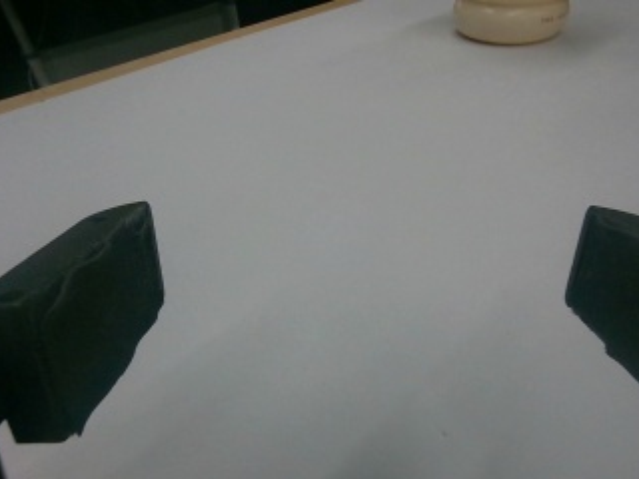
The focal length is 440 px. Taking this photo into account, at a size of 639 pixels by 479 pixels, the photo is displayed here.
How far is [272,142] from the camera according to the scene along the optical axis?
0.28 m

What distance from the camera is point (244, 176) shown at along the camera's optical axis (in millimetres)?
256

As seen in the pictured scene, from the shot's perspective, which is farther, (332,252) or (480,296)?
(332,252)

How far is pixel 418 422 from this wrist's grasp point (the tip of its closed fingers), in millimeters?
64

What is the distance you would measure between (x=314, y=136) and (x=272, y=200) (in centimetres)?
7.3

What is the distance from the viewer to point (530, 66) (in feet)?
1.15

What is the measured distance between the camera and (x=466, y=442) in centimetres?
13.1

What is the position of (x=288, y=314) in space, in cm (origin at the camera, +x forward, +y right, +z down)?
(17.5, -1.2, 3.0)

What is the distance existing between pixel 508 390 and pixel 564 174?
14.5 centimetres

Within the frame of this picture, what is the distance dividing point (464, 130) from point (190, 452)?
240mm

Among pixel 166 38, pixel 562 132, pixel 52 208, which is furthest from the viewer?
pixel 166 38

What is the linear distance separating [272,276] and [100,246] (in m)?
0.12

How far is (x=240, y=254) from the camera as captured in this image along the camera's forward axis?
204 millimetres

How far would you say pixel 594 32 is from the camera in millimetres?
405

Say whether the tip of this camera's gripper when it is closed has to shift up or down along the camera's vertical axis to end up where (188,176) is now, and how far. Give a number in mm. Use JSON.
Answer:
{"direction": "up", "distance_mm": 39}

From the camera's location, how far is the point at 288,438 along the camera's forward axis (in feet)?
0.45

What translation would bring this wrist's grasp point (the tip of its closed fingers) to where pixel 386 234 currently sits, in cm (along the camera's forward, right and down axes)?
(9.6, 1.9, -0.4)

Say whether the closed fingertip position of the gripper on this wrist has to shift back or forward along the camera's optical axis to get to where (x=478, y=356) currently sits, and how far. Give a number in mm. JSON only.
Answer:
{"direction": "forward", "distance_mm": 42}

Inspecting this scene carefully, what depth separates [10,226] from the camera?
0.23 meters

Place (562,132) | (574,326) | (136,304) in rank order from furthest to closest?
(562,132)
(574,326)
(136,304)

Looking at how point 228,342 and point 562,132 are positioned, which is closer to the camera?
point 228,342

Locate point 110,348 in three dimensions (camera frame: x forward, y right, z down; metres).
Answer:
(0.074, -0.035, 0.018)

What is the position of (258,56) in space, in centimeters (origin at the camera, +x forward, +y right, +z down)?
(41.6, -5.8, -17.5)

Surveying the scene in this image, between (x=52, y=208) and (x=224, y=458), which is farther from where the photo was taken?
(x=52, y=208)

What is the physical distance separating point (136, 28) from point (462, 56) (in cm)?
163.8

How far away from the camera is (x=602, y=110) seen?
0.937 ft
